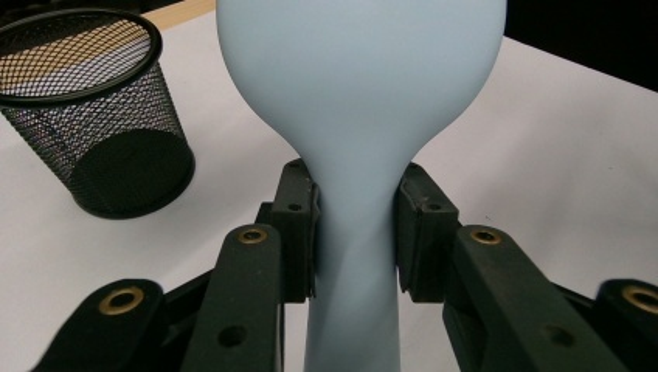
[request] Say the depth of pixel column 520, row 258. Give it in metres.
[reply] Roughly 0.067m from the viewpoint.
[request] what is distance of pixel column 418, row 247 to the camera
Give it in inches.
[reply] I'd estimate 3.3in.
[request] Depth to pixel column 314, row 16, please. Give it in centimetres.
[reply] Depth: 7.8cm.
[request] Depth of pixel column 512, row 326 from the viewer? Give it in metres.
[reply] Close to 0.050m.
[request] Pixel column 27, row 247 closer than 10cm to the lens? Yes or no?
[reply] No.
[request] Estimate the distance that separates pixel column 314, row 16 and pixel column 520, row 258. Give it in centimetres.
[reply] About 6.9cm, straight-line.
